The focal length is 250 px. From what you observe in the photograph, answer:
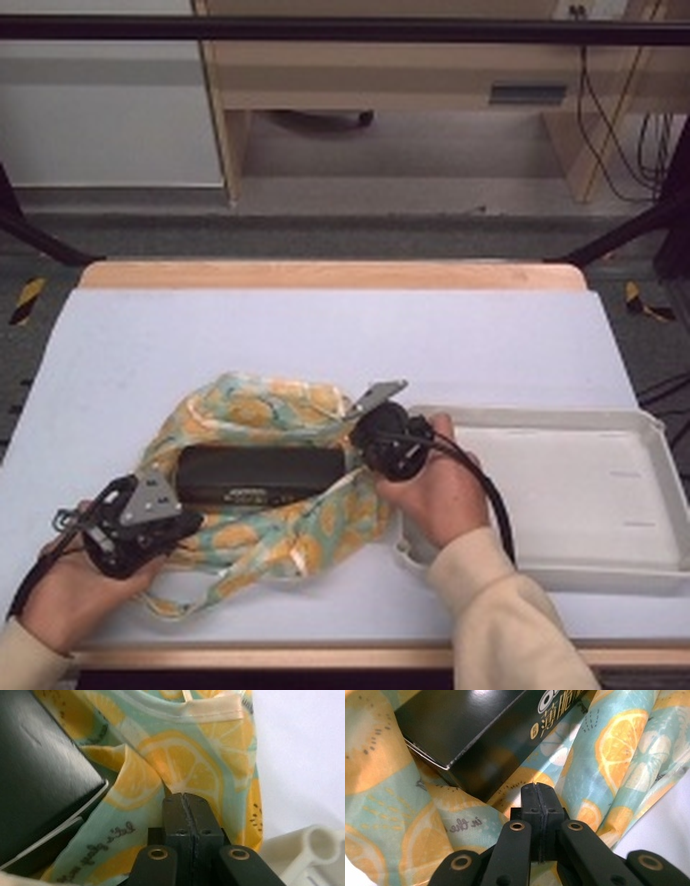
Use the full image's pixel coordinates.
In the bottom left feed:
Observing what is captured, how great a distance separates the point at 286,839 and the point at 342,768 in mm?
98

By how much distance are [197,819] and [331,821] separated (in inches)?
4.25

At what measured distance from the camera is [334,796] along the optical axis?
156mm

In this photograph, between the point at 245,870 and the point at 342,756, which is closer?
the point at 245,870

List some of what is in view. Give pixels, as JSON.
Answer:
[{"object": "bag", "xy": [176, 770]}]

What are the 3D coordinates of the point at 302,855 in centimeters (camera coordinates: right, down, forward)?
(5.1, 2.7, 9.8)

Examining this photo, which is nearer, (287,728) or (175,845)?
(175,845)

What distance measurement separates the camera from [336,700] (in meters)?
0.186

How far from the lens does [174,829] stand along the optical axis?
0.257 feet

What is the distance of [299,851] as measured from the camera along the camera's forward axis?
99 millimetres

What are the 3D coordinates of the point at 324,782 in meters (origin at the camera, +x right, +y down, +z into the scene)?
(0.094, -0.003, 0.158)

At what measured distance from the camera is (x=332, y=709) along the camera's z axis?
0.596ft

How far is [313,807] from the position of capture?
15.0cm

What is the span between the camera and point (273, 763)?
0.511 feet

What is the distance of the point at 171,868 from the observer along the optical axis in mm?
63

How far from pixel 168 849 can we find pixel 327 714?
16.9 cm

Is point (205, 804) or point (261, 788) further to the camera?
point (261, 788)
